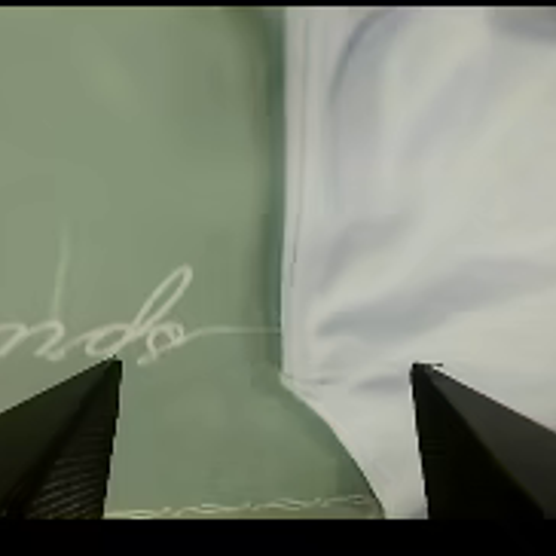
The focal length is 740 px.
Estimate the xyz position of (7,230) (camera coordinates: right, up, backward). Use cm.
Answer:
(-7.9, 1.4, -21.5)

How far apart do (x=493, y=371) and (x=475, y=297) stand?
0.049m

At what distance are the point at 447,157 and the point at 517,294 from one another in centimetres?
7.9

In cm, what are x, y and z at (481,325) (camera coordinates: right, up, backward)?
(8.0, -1.9, -29.1)

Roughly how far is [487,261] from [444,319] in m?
0.030

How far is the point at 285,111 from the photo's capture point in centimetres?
20.7

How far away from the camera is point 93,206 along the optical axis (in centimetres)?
21.6

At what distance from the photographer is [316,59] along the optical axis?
200mm

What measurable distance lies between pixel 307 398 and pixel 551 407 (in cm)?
12.4

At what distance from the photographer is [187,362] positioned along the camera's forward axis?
26.9cm

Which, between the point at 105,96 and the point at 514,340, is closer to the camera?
the point at 105,96

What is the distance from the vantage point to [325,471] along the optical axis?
1.083ft

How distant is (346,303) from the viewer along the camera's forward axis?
0.266 metres

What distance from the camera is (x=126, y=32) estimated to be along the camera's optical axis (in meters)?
0.185

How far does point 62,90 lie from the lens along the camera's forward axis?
19.1 cm

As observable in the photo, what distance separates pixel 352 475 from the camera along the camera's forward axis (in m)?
0.336

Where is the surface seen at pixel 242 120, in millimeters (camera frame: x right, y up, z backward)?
(-10, 45, -208)

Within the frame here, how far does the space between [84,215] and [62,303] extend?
0.119ft

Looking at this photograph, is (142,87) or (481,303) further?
(481,303)

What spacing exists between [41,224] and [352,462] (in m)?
0.182

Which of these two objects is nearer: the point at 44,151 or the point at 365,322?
the point at 44,151
